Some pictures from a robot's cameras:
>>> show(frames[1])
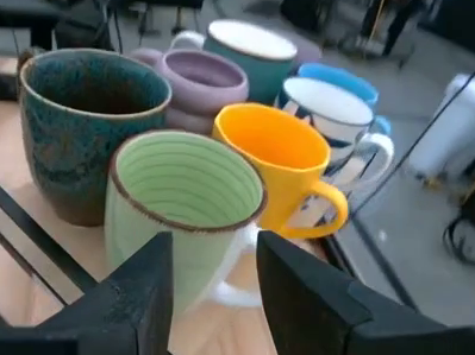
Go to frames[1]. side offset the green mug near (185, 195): Left by 0.01 m.
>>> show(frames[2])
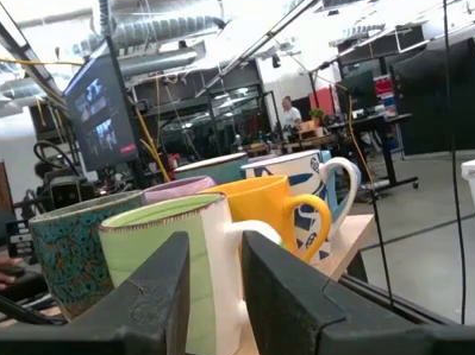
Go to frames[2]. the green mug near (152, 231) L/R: Left.
